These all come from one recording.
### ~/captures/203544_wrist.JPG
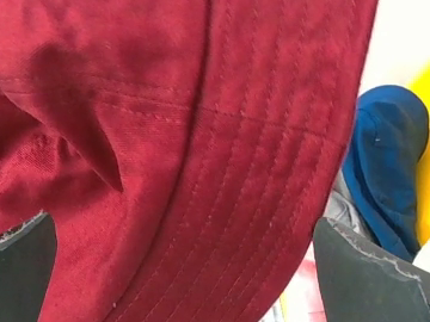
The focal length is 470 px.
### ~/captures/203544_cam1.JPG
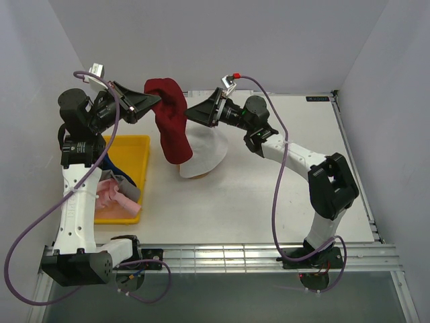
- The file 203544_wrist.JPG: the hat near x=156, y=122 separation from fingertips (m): 0.035
